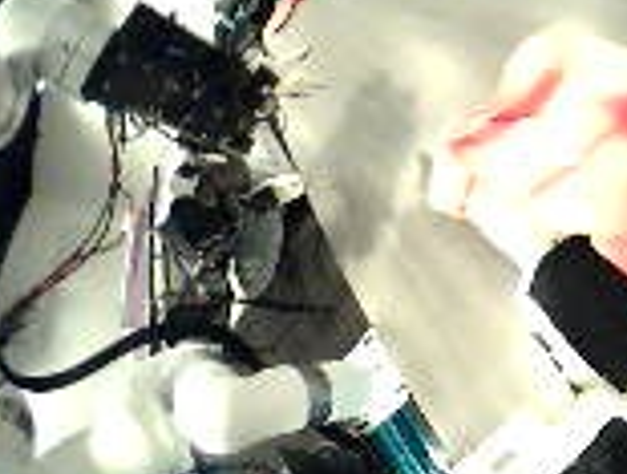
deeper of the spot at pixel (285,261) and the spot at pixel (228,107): the spot at pixel (285,261)
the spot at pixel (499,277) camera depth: 0.28 m
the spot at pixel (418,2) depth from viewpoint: 0.46 m
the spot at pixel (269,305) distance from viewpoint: 1.68 m
